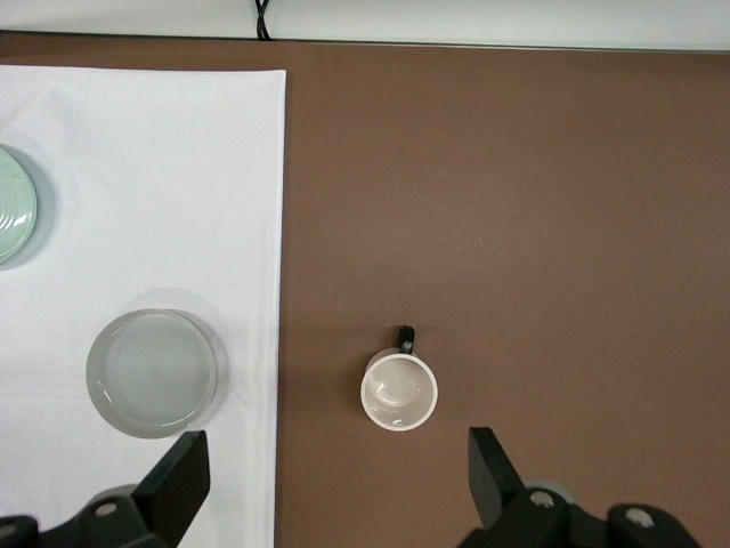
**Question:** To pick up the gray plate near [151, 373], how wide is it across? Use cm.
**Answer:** 19.3

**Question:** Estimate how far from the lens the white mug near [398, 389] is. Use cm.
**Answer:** 62.8

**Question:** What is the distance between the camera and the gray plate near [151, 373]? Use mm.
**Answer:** 637

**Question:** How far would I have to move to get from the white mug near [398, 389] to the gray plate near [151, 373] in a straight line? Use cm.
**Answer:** 35.9

